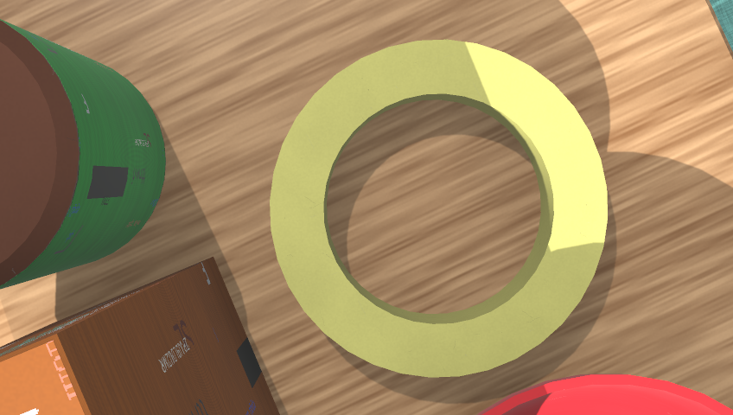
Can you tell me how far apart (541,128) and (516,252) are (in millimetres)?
49

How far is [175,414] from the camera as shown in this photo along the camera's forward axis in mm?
218

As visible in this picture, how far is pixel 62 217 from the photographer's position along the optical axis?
23.5 centimetres

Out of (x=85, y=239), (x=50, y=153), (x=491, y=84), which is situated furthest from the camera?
(x=491, y=84)

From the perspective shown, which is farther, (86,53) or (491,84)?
(86,53)

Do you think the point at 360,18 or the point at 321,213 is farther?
the point at 360,18

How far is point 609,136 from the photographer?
341mm

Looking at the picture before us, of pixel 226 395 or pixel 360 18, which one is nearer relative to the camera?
pixel 226 395

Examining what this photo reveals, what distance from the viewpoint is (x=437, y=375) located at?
0.319 meters

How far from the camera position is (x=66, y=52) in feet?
0.897

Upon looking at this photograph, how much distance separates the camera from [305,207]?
31.8 centimetres

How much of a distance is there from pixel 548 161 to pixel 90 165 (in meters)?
0.149

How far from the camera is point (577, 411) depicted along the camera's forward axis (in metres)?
0.327

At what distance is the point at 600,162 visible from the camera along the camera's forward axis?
1.040 feet

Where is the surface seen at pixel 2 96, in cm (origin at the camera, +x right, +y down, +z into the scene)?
(-8.7, -2.7, 23.1)

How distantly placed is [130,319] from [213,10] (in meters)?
0.157

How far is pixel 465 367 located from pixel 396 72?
0.100 metres

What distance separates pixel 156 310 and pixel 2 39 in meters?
0.075

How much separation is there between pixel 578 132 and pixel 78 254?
16.2 cm

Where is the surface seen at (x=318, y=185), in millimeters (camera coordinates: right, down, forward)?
(-16, -7, 317)

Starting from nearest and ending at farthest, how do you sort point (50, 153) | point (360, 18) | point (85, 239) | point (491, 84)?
point (50, 153) → point (85, 239) → point (491, 84) → point (360, 18)

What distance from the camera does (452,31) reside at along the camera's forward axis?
340mm

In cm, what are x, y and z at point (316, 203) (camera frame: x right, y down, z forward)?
(-1.6, -0.1, 31.8)
